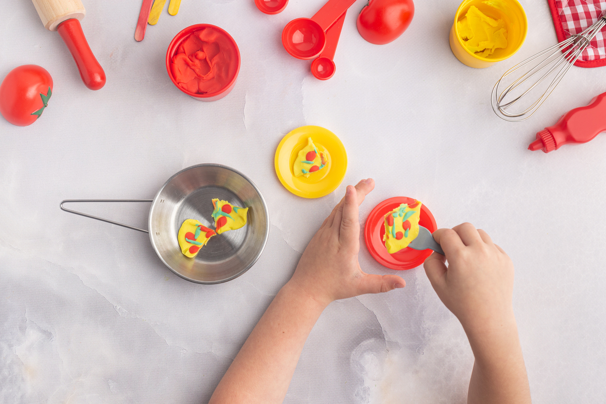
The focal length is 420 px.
**How wide is the toy kitchen utensil @ (200, 208) from the gripper's point of view?**
4.0 inches.

**To pick up the yellow toy plate @ (318, 177), how wide is it across?**
2.5 inches.

**How wide is the red toy plate @ (379, 231), for grasping purposes?**
2.5 inches.

**What would you say the width of the red play dough @ (205, 62) is?**
2.3 inches.

